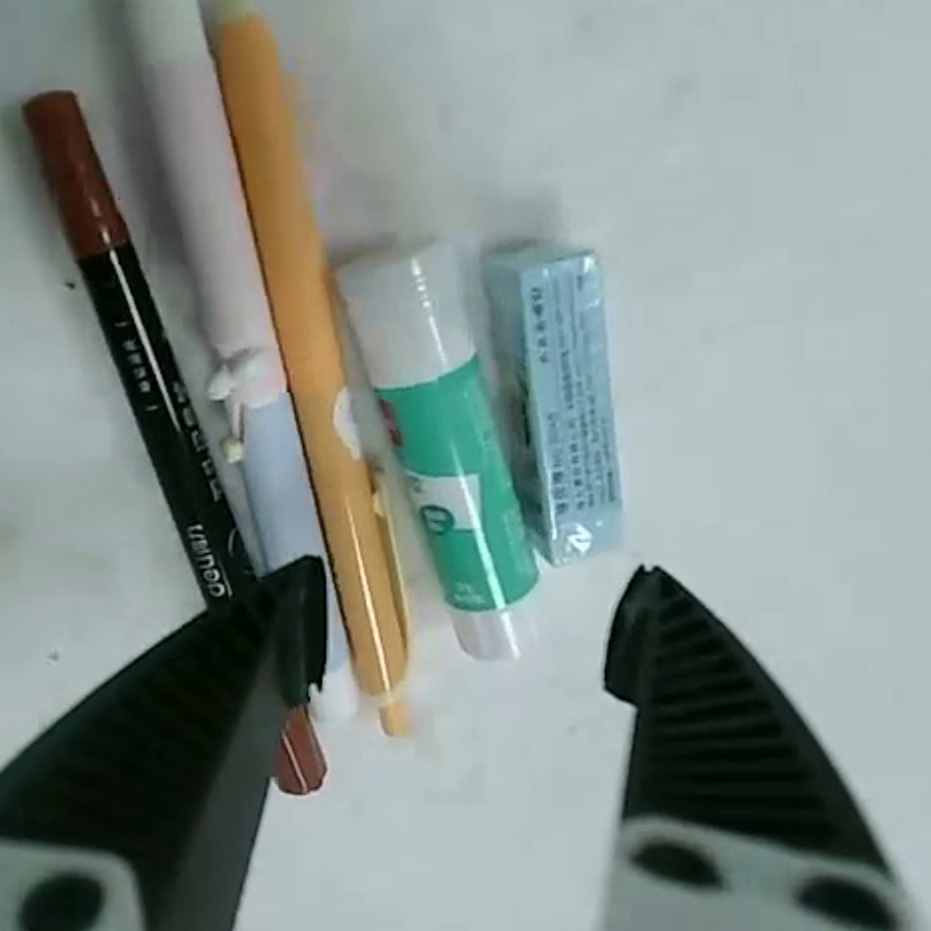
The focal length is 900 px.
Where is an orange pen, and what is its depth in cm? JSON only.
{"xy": [305, 359], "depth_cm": 16.4}
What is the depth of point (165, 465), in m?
0.165
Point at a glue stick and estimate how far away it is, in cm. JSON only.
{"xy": [447, 437], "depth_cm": 16.7}
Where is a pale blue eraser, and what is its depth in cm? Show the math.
Position in the image: (563, 397)
Edges: (537, 242), (577, 560)
Span in the image = √((577 - 537)² + (560 - 242)²) = 321 px
Physical span ≈ 6.5 cm
Distance = focal length · physical span / span in the image = 900 · 6.5 / 321 = 18.2 cm
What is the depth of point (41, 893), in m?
0.071
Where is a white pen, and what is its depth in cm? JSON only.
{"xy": [213, 277], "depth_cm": 15.9}
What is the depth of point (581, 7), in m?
0.169
